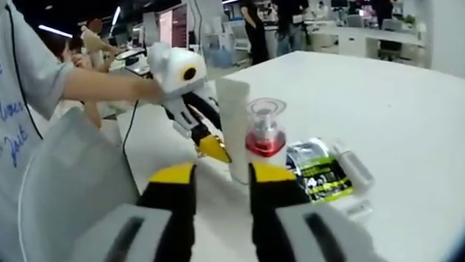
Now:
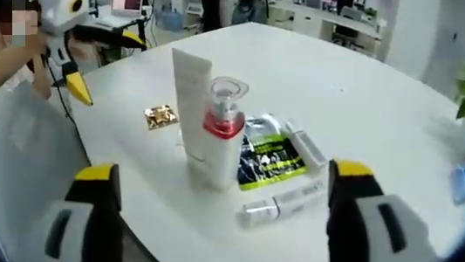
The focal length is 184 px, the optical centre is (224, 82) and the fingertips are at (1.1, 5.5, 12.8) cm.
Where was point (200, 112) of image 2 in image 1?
[242, 133]
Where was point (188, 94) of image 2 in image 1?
[231, 117]
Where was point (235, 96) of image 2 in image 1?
[273, 113]
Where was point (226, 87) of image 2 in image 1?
[265, 107]
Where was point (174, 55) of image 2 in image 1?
[216, 82]
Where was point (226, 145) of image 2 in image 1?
[268, 164]
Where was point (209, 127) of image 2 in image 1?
[251, 147]
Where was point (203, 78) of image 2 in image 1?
[243, 99]
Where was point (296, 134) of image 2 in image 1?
[343, 154]
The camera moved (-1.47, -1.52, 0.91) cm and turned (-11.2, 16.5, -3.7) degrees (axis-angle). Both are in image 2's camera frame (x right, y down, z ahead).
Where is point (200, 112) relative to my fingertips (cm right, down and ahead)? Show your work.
Same point in image 1: (242, 133)
Lens distortion: too large to triangulate
Estimated depth ≈ 20.0 cm
Right of the camera = (x − centre x) × depth / focal length = (200 − 224) × 20.0 / 184 = -2.6 cm
Down from the camera = (y − centre y) × depth / focal length = (112 − 82) × 20.0 / 184 = 3.3 cm
From the fingertips = (right, down, depth) − fingertips = (-2.6, 3.3, 20.0) − (1.1, 5.5, 12.8) = (-3.7, -2.2, 7.2) cm
Between the fingers? no
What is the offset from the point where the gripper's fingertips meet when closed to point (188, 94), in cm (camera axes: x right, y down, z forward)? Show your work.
Same point in image 1: (231, 117)
Lens distortion: small
Corrected for the turn = (231, 117) rotated by (11.2, -16.5, 3.7) degrees = (176, 80)
Parallax in y = 80 − 94 = -14 px
Pixels from centre = 80 − 82 = -2 px
Depth = (focal length × move down − pixels from centre × move ahead) / parallax = (184 × (-1.52) − (-2) × 0.91) / (-14) = (-279.68 − (-1.82)) / (-14) = -277.86 / (-14) = 19.8 cm
Right of the camera = (x − centre x) × depth / focal length = (188 − 224) × 19.8 / 184 = -3.9 cm
Down from the camera = (y − centre y) × depth / focal length = (94 − 82) × 19.8 / 184 = 1.3 cm
From the fingertips = (right, down, depth) − fingertips = (-3.9, 1.3, 19.8) − (1.1, 5.5, 12.8) = (-5.0, -4.2, 7.0) cm
Between the fingers? no
